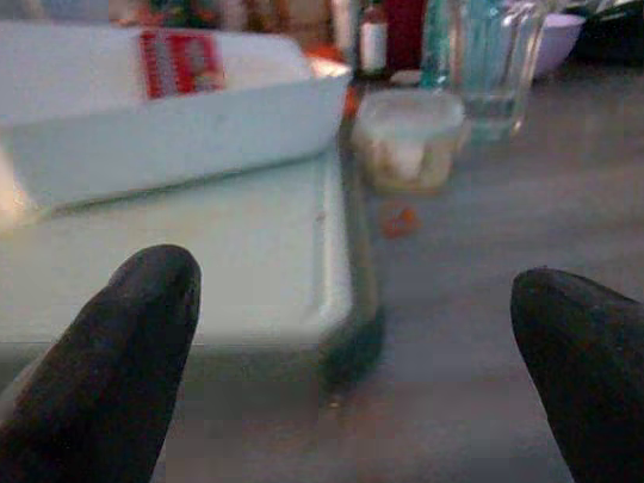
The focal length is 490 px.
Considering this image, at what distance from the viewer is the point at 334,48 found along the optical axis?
0.604 m

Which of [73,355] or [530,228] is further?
[530,228]

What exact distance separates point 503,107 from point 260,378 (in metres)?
0.312

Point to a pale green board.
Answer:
[249,258]

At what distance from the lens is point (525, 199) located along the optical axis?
0.957 ft

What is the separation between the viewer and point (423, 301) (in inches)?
8.30

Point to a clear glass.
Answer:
(490,56)

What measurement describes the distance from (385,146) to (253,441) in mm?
187

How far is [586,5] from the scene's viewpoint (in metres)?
0.627

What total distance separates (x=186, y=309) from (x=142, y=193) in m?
0.200

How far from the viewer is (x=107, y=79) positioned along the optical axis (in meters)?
0.270

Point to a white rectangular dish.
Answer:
[140,118]

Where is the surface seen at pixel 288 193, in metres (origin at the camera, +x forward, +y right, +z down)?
(0.265, -0.019, -0.026)

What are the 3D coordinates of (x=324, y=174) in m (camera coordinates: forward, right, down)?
(0.284, 0.001, -0.039)

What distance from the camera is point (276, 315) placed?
0.174 metres

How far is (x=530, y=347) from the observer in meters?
0.092

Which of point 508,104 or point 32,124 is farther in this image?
point 508,104

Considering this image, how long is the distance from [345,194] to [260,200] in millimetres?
46

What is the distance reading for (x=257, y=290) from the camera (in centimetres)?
18.8

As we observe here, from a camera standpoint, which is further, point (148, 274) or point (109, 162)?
point (109, 162)
